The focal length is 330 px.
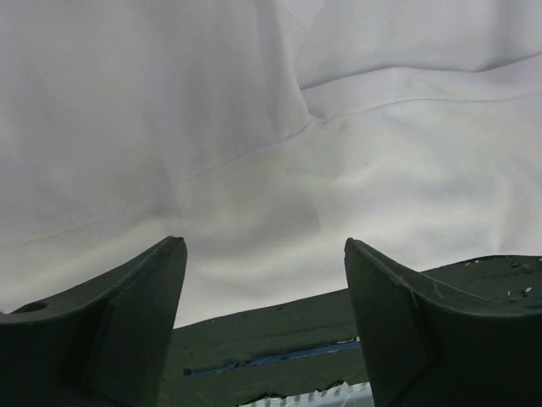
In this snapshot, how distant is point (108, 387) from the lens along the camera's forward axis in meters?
0.08

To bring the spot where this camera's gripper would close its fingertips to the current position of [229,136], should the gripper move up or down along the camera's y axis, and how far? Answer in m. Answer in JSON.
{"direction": "up", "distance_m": 0.049}

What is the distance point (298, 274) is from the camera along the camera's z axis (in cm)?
19.4

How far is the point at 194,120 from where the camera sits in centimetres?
14.2

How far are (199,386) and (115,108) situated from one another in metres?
0.18

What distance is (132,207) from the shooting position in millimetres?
154

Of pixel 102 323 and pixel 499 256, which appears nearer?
pixel 102 323

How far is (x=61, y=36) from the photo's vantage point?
11.9 cm

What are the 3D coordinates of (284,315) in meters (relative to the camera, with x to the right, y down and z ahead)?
(0.008, 0.068, 0.207)

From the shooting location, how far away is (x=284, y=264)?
188mm

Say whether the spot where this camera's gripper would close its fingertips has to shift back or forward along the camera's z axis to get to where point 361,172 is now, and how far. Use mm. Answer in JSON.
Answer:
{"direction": "forward", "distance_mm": 21}

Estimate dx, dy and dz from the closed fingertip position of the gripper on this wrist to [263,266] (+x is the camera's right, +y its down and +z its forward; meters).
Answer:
(-0.001, 0.016, 0.037)

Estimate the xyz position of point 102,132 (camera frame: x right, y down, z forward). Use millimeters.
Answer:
(-70, -30, 136)

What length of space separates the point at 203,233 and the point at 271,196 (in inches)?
1.54

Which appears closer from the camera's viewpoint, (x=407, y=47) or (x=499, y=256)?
(x=407, y=47)

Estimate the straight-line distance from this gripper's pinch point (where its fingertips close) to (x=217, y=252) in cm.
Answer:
3.7

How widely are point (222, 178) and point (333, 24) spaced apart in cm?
8.1

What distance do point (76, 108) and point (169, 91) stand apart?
0.121 ft

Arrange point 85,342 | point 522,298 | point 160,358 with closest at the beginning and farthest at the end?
point 85,342
point 160,358
point 522,298

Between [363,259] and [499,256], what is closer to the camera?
[363,259]

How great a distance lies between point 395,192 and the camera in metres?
0.18

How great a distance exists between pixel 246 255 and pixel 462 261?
0.14 meters

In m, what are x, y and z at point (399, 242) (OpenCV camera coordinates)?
(0.076, 0.022, 0.198)

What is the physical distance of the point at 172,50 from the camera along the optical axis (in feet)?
0.42

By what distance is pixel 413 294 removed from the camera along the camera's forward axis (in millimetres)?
83

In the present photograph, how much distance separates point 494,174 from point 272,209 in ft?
0.43

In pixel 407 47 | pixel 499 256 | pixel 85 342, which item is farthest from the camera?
pixel 499 256
